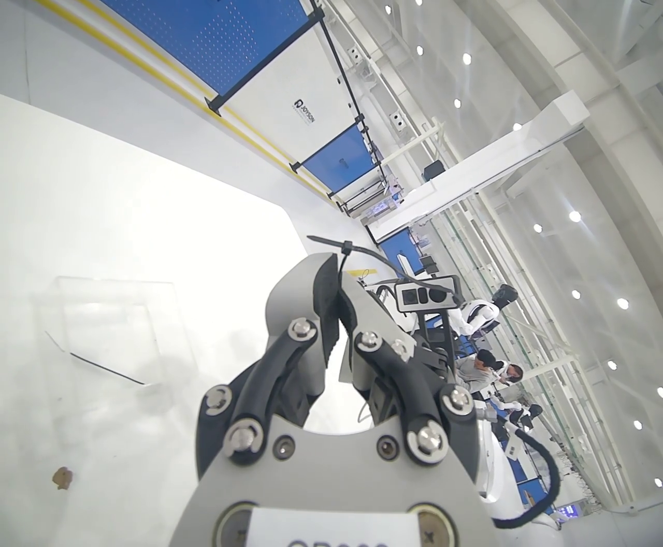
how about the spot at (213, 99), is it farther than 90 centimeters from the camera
yes

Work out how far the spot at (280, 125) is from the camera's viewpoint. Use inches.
99.7 inches

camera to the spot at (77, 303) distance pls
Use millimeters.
196 millimeters

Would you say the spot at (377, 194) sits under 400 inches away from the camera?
yes

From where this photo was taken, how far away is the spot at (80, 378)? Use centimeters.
17.6 centimeters

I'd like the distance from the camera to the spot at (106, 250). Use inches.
9.4 inches

